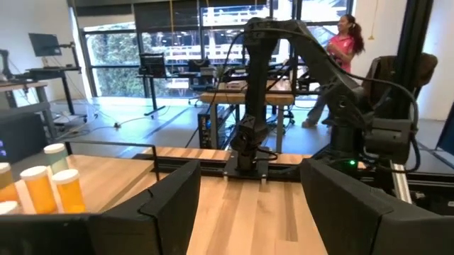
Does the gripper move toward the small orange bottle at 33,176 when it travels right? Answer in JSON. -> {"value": false}
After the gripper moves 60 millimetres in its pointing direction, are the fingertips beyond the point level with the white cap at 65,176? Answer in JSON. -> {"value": false}
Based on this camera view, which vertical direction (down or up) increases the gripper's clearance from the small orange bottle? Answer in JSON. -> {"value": "up"}
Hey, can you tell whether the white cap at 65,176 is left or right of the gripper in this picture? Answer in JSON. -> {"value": "left"}
